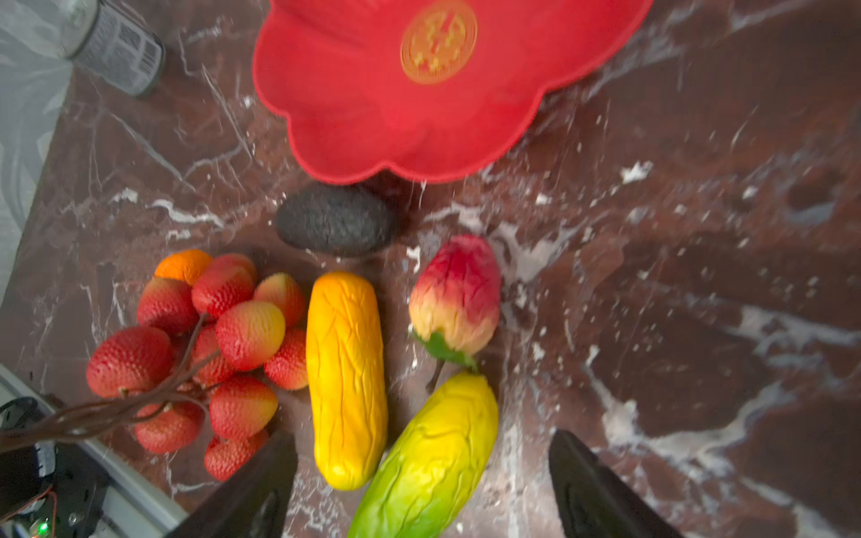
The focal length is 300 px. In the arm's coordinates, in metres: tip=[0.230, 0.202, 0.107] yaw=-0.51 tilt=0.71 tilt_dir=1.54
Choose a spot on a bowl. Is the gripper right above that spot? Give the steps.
Bowl: at (372, 117)
Going straight down, the gripper lands at: (463, 395)
Offset right in the image ≈ -0.074 m
Offset up in the image ≈ 0.181 m
Image right, in the arm's axes = (cos(yaw), sin(yaw)) = (cos(-0.51), sin(-0.51)) = (0.873, -0.488)
Image up, in the arm's axes = (-sin(yaw), cos(yaw)) = (0.488, 0.873)
Move = offset right × image right + offset up × image up = -0.074 × (0.873, -0.488) + 0.181 × (0.488, 0.873) = (0.024, 0.194) m
Goal = tip + move = (0.230, 0.202) + (0.024, 0.194) = (0.254, 0.396) m
Distance to move = √(0.024² + 0.194²) = 0.195 m
Lined up (within 0.02 m)? 0.195 ≥ 0.02, so no
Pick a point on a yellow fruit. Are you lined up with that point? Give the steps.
Yellow fruit: at (346, 377)
Going straight down, the gripper lands at: (463, 395)
Offset right in the image ≈ -0.071 m
Offset up in the image ≈ 0.005 m
Image right, in the arm's axes = (cos(yaw), sin(yaw)) = (cos(-0.51), sin(-0.51)) = (0.873, -0.488)
Image up, in the arm's axes = (-sin(yaw), cos(yaw)) = (0.488, 0.873)
Move = offset right × image right + offset up × image up = -0.071 × (0.873, -0.488) + 0.005 × (0.488, 0.873) = (-0.060, 0.039) m
Goal = tip + move = (0.230, 0.202) + (-0.060, 0.039) = (0.170, 0.241) m
Distance to move = √((-0.060)² + 0.039²) = 0.072 m
Lined up (within 0.02 m)? 0.072 ≥ 0.02, so no
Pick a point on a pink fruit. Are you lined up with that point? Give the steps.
Pink fruit: at (456, 294)
Going straight down, the gripper lands at: (463, 395)
Offset right in the image ≈ 0.000 m
Offset up in the image ≈ 0.048 m
Image right, in the arm's axes = (cos(yaw), sin(yaw)) = (cos(-0.51), sin(-0.51)) = (0.873, -0.488)
Image up, in the arm's axes = (-sin(yaw), cos(yaw)) = (0.488, 0.873)
Move = offset right × image right + offset up × image up = 0.000 × (0.873, -0.488) + 0.048 × (0.488, 0.873) = (0.023, 0.042) m
Goal = tip + move = (0.230, 0.202) + (0.023, 0.042) = (0.253, 0.244) m
Distance to move = √(0.023² + 0.042²) = 0.048 m
Lined up (within 0.02 m)? 0.048 ≥ 0.02, so no
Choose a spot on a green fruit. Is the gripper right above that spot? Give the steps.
Green fruit: at (428, 461)
Going straight down, the gripper lands at: (463, 395)
Offset right in the image ≈ -0.013 m
Offset up in the image ≈ -0.024 m
Image right, in the arm's axes = (cos(yaw), sin(yaw)) = (cos(-0.51), sin(-0.51)) = (0.873, -0.488)
Image up, in the arm's axes = (-sin(yaw), cos(yaw)) = (0.488, 0.873)
Move = offset right × image right + offset up × image up = -0.013 × (0.873, -0.488) + (-0.024) × (0.488, 0.873) = (-0.023, -0.015) m
Goal = tip + move = (0.230, 0.202) + (-0.023, -0.015) = (0.207, 0.187) m
Distance to move = √((-0.023)² + (-0.015)²) = 0.027 m
Lined up (within 0.02 m)? 0.027 ≥ 0.02, so no
